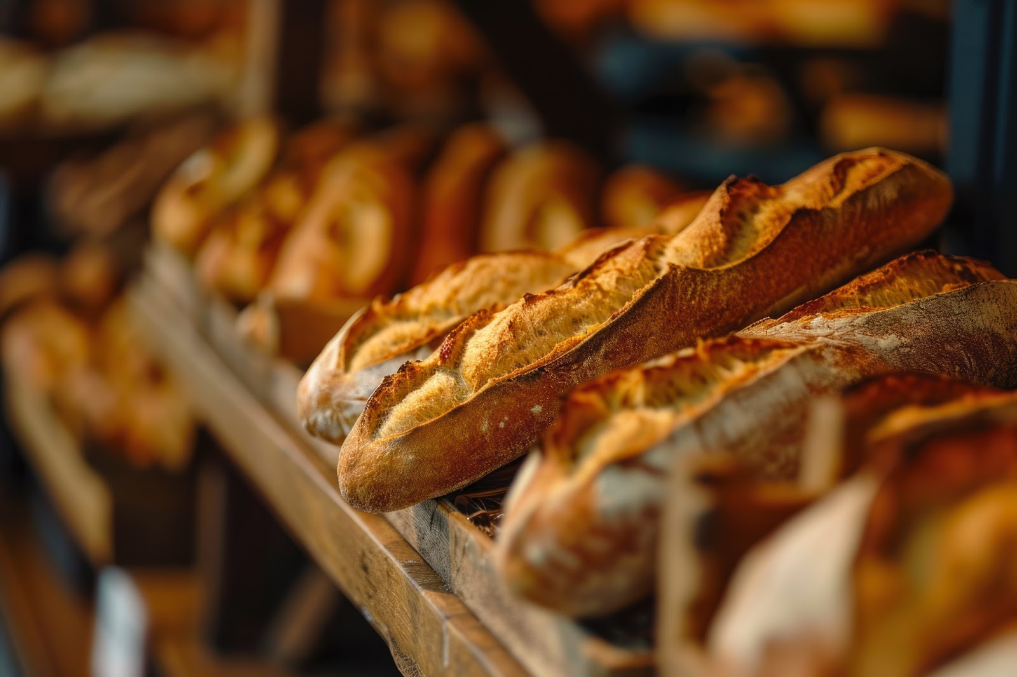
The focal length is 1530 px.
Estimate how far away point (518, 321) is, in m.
0.783
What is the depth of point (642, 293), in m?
0.763
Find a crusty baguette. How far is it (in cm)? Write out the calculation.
Pixel: (628, 316)
Edges: (339, 469), (934, 169)
Size in the image = sqrt((934 - 339)^2 + (469 - 169)^2) = 666 px
True size: about 34.0 cm
Distance from the camera = focal length * true size / size in the image = 1530 * 34.0 / 666 = 78.1 cm
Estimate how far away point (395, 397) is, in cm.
78.3
